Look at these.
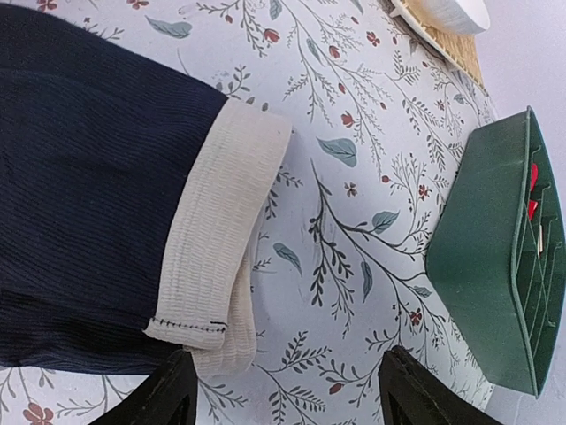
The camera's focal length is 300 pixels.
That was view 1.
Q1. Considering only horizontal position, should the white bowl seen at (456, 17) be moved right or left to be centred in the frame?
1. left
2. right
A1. 1. left

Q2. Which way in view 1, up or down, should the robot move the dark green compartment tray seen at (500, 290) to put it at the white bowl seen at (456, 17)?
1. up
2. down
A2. 1. up

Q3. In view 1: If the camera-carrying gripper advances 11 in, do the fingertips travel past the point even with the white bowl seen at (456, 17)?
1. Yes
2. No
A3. 1. Yes

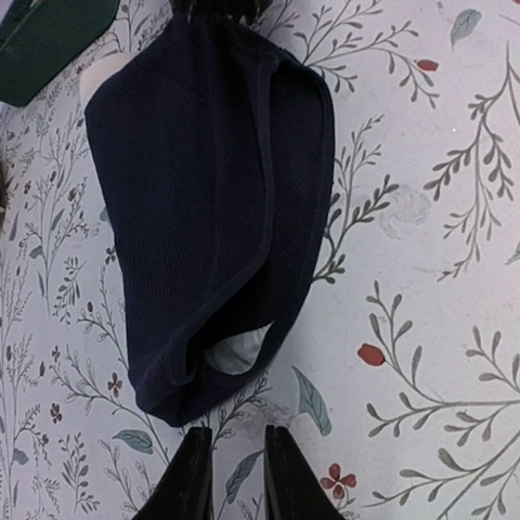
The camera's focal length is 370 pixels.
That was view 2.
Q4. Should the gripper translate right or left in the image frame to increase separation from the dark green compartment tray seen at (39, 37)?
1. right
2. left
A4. 1. right

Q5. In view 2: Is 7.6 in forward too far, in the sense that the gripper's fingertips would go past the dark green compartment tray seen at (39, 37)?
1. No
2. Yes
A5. 1. No

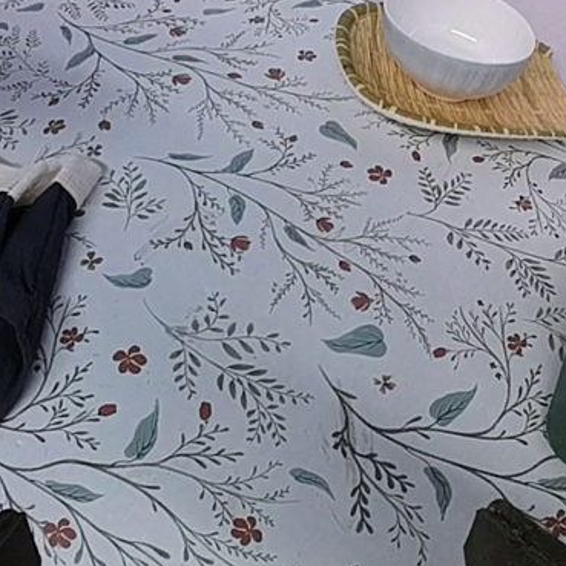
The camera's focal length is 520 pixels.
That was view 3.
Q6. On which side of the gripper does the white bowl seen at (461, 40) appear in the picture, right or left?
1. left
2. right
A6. 2. right

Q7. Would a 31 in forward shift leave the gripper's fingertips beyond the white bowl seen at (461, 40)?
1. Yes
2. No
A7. 1. Yes

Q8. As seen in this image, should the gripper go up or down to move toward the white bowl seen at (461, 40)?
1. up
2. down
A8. 1. up

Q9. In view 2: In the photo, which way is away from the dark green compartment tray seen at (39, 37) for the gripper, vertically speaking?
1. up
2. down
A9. 2. down

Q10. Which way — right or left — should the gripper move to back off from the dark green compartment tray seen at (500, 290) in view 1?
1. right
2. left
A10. 2. left

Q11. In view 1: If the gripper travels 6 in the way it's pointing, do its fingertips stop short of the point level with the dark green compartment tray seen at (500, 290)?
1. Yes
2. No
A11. 2. No

